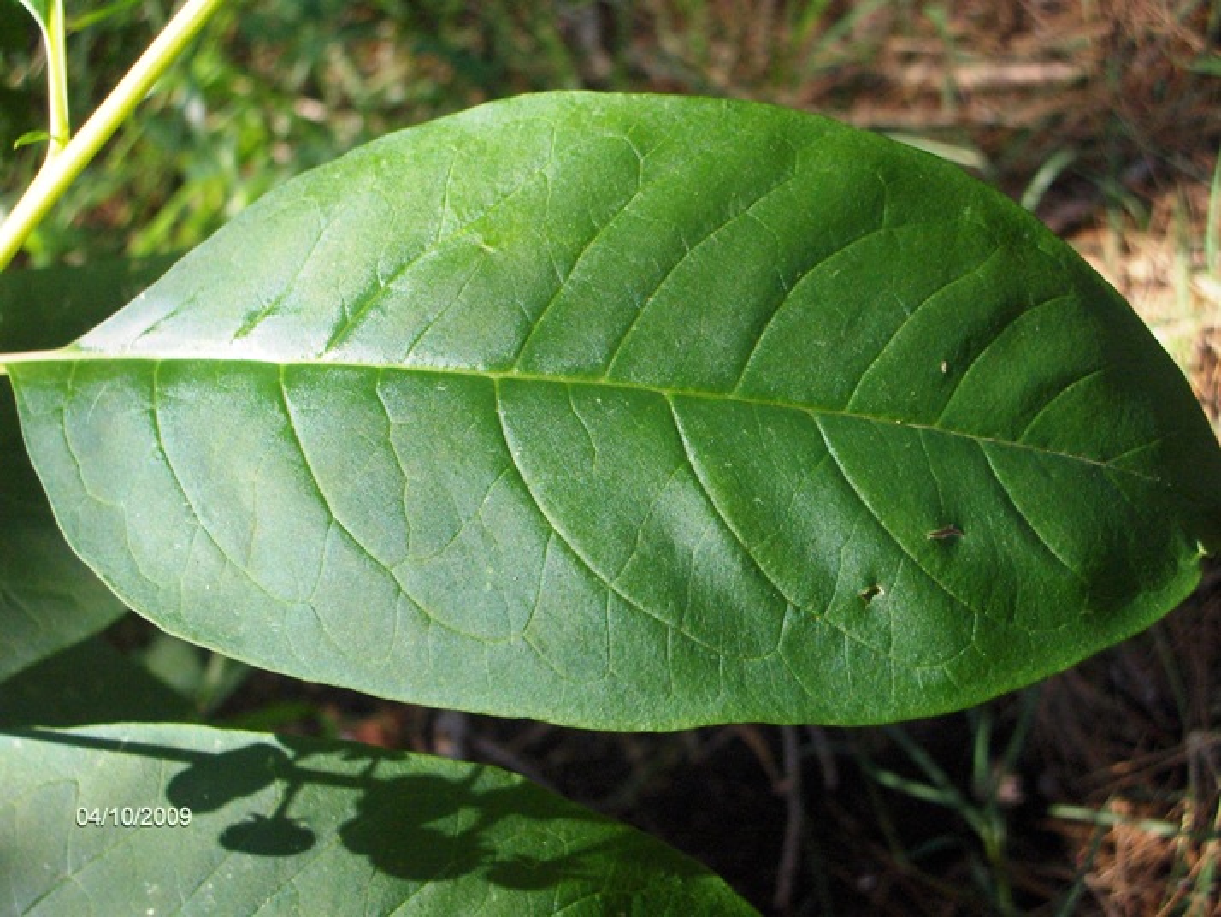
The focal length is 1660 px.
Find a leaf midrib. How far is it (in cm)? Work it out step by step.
Pixel: (573, 380)
Opposite edges: (0, 354), (1138, 449)
Apparent size = √((1138 - 0)² + (449 - 354)²) = 1142 px
Actual size ≈ 13.5 cm
Distance from the camera = focal length · actual size / apparent size = 1660 · 13.5 / 1142 = 19.6 cm
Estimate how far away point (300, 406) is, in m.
0.18
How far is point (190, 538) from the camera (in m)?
0.18
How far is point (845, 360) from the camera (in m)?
0.18
